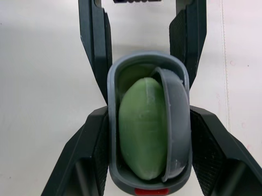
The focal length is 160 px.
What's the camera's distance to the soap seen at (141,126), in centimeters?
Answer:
Approximately 6.6 centimeters.
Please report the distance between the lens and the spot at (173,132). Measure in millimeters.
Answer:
Approximately 63 millimeters.
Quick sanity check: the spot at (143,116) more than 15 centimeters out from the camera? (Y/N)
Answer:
N.
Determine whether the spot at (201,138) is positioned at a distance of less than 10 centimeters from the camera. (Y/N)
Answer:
Y.
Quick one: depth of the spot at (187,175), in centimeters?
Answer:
Approximately 7.2 centimeters.
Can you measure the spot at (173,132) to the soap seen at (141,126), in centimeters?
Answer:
Approximately 1.3 centimeters.
